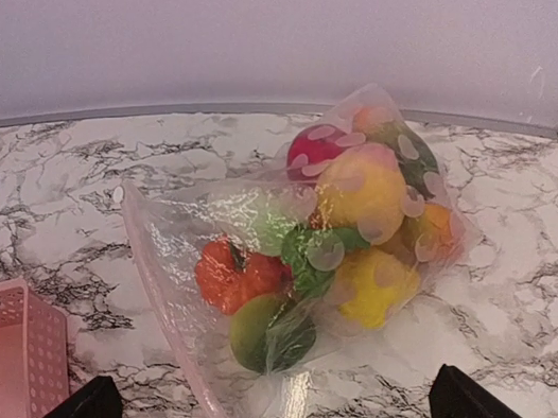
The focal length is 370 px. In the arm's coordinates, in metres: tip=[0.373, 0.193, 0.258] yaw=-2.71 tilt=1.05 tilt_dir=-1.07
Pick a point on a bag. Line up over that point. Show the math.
Bag: pixel (268, 266)
Where the gripper would land: (303, 416)
Error right in the image ~ -0.024 m
Error up in the image ~ 0.129 m
Image right, in the arm's axes = (cos(yaw), sin(yaw)) = (cos(-2.71), sin(-2.71)) = (-0.908, -0.418)
Image up, in the arm's axes = (-sin(yaw), cos(yaw)) = (0.418, -0.908)
Move = error right * image right + error up * image up = -0.024 * (-0.908, -0.418) + 0.129 * (0.418, -0.908) = (0.076, -0.107) m
Target = tip + move = (0.373, 0.193) + (0.076, -0.107) = (0.449, 0.086) m
Distance to move = sqrt(0.076**2 + (-0.107)**2) = 0.131 m
Lined up already (within 0.02 m)? 0.131 >= 0.02, so no
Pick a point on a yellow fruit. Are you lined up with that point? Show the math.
Yellow fruit: pixel (379, 282)
Where the gripper would land: (303, 416)
Error right in the image ~ 0.065 m
Error up in the image ~ 0.093 m
Image right, in the arm's axes = (cos(yaw), sin(yaw)) = (cos(-2.71), sin(-2.71)) = (-0.908, -0.418)
Image up, in the arm's axes = (-sin(yaw), cos(yaw)) = (0.418, -0.908)
Move = error right * image right + error up * image up = 0.065 * (-0.908, -0.418) + 0.093 * (0.418, -0.908) = (-0.020, -0.112) m
Target = tip + move = (0.373, 0.193) + (-0.020, -0.112) = (0.353, 0.081) m
Distance to move = sqrt((-0.020)**2 + (-0.112)**2) = 0.114 m
Lined up (within 0.02 m)? 0.114 >= 0.02, so no
